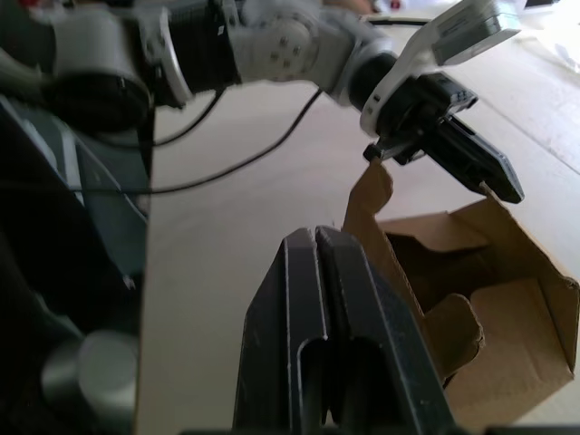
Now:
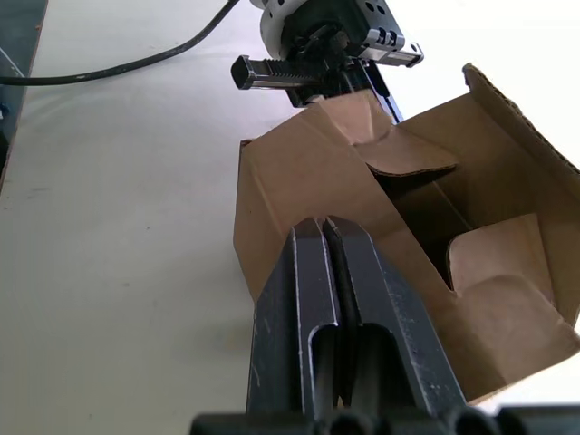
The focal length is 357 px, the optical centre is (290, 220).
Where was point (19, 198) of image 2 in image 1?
[170, 290]
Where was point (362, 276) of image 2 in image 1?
on the gripper
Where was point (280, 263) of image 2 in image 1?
on the gripper
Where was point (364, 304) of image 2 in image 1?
on the gripper
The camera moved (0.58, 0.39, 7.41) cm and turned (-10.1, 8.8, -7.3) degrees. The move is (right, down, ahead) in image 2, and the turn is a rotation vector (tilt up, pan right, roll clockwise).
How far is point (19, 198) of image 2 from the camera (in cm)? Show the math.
In image 1: (170, 290)
Lens distortion: small
With the camera's turn undone = (170, 290) rotated by (10.1, -8.8, 7.3) degrees = (103, 209)
Shift in x = 103 - 19 = 84 px
Pixels from centre = 103 - 290 = -187 px
Depth = (focal length * move right - pixels from centre * move ahead) / shift = (357 * 0.58 - (-187) * 7.41) / 84 = (207.06 - (-1385.67)) / 84 = 1592.73 / 84 = 19.0 cm
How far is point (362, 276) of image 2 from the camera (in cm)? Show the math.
In image 1: it moves with the camera, so can't triangulate
Estimated depth ≈ 6.7 cm
